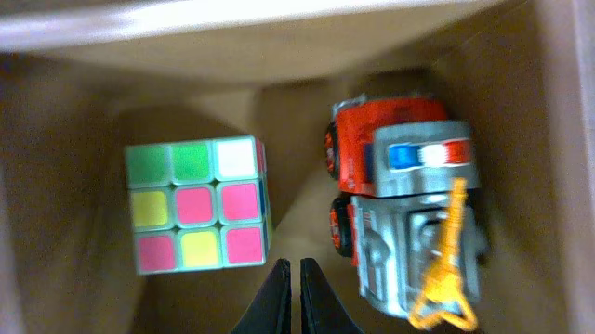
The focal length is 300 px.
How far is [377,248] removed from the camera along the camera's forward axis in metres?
0.122

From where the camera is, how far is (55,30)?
9.1 centimetres

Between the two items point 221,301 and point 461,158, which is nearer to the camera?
point 461,158

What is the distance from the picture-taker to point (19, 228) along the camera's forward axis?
104 mm

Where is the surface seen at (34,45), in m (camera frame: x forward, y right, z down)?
(0.097, -0.086, -0.040)

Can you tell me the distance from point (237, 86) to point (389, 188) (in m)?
0.104

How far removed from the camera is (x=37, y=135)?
0.114 metres

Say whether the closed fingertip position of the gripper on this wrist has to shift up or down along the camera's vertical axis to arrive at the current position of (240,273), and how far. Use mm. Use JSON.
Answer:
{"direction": "down", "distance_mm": 32}

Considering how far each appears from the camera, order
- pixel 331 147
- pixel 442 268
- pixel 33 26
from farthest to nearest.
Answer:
pixel 331 147, pixel 442 268, pixel 33 26

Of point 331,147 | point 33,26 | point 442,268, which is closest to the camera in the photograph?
point 33,26

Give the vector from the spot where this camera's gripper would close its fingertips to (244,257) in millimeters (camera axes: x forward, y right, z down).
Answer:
(32, -22, 4)

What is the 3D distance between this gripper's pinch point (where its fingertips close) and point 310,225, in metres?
0.092

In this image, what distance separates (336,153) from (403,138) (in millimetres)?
46

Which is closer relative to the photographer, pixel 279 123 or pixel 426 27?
pixel 426 27

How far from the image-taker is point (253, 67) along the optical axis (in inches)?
5.59

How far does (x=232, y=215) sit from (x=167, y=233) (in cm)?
2.8

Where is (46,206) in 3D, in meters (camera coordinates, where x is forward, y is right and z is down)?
(0.116, -0.098, 0.015)

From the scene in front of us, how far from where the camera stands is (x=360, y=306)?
18.6 cm

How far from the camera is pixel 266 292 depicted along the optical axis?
71 mm

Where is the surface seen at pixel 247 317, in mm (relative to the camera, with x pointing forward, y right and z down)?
(60, -10, 30)

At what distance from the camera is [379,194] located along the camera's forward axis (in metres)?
0.118

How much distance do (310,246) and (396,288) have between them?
76 millimetres

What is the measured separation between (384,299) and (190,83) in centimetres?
13.5

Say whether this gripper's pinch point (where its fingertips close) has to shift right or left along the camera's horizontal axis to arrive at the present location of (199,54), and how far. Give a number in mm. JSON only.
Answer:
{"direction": "left", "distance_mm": 38}

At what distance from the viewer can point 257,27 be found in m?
0.101

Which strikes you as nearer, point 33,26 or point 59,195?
point 33,26
